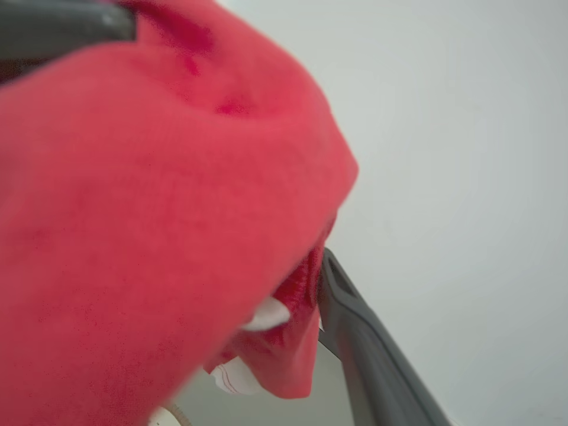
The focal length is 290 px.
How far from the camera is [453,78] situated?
0.486 meters

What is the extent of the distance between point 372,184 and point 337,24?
0.321m

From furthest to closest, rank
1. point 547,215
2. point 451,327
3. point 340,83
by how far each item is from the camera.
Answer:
point 340,83
point 451,327
point 547,215

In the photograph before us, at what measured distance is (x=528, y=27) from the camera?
1.365 ft

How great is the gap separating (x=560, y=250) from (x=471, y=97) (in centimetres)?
25.9

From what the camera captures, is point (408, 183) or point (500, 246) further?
point (408, 183)

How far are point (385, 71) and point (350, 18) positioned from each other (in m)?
0.131

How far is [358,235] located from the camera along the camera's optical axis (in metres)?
0.647

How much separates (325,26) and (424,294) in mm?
568

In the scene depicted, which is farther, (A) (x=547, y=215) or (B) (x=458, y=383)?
(B) (x=458, y=383)

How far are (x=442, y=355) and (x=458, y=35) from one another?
559 millimetres

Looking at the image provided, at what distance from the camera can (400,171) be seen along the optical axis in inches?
22.24

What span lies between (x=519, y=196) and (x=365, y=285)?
1.053ft

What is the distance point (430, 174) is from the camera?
53.1 cm

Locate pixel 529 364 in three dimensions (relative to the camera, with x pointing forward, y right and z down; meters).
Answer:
(0.470, 0.402, 0.248)

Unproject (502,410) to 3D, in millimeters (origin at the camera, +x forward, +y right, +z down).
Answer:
(504, 394, 353)

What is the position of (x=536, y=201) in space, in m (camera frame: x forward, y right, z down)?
(0.439, 0.365, -0.016)

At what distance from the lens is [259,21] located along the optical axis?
685 mm

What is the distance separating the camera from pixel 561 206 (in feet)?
1.379

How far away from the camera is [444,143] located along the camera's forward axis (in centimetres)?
50.9

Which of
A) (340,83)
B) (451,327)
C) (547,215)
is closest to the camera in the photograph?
(547,215)

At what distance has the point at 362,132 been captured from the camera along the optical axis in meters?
0.603
